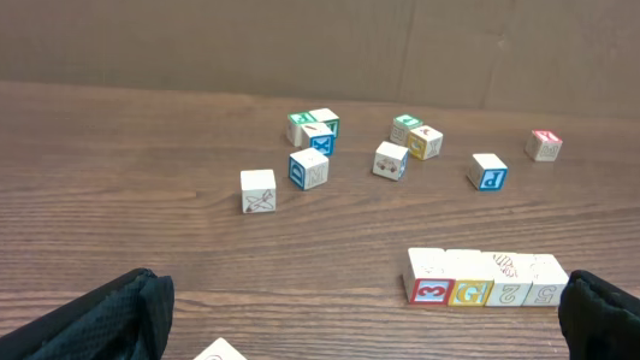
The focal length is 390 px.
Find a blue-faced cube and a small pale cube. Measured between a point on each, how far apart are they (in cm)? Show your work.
Blue-faced cube: at (487, 170), depth: about 43.2 cm
Small pale cube: at (391, 157), depth: about 43.2 cm
Difference in the image plane: about 10.8 cm
Depth difference = 43.2 - 43.2 = 0.0 cm
Total distance = sqrt(difference in the image plane^2 + depth difference^2) = sqrt(10.8^2 + 0.0^2) = 10.8 cm
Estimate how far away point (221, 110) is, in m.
0.55
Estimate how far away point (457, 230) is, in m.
0.38
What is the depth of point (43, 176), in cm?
38.7
